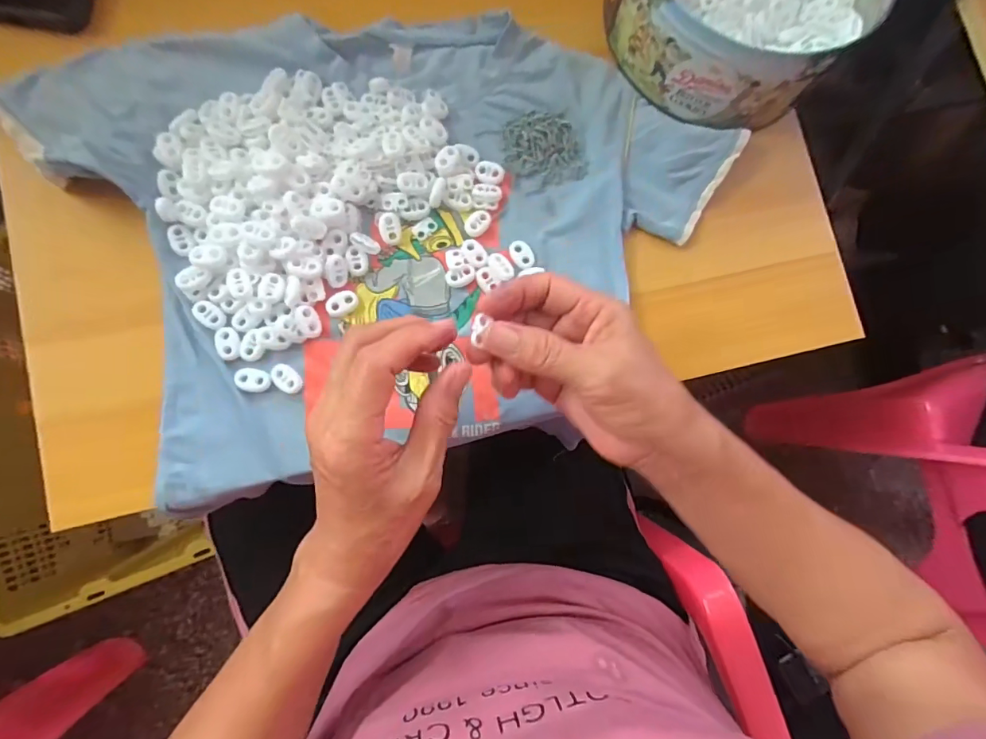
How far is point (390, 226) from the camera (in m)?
0.324
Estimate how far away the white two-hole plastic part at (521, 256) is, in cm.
33.9
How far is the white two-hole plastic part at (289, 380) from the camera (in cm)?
31.0
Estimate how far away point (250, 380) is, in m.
0.304
